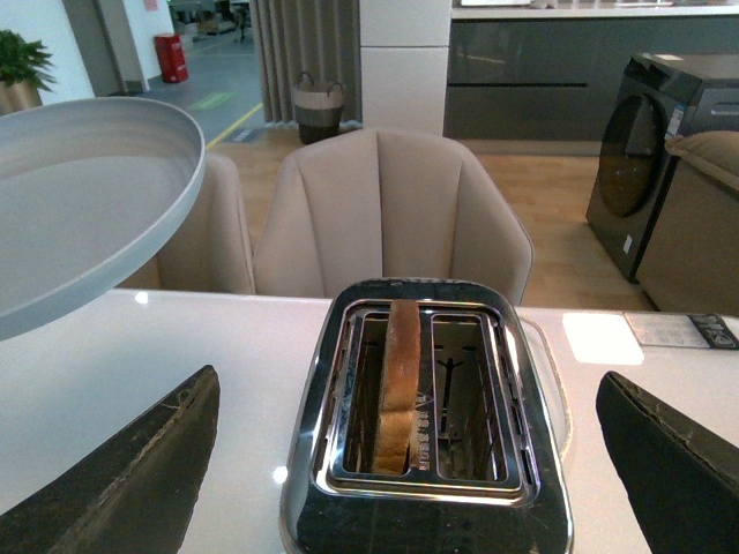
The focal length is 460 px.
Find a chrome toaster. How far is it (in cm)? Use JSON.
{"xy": [427, 508], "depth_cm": 22.8}
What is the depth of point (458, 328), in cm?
36.7
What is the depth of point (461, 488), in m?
0.24
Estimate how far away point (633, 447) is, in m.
0.09
